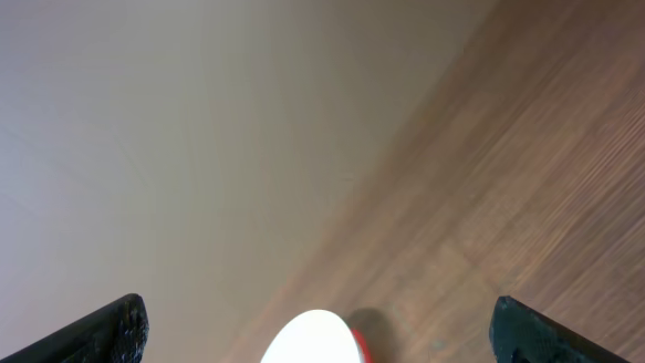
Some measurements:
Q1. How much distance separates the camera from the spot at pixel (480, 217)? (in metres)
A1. ~0.335 m

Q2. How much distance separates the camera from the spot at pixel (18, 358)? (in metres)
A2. ~0.060 m

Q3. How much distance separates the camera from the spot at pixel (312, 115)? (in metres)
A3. ~0.588 m

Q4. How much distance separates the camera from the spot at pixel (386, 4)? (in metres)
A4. ~0.562 m

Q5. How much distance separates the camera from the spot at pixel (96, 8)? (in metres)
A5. ~0.492 m

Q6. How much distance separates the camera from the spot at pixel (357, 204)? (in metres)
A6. ~0.584 m

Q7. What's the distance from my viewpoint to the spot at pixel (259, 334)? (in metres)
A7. ~0.610 m

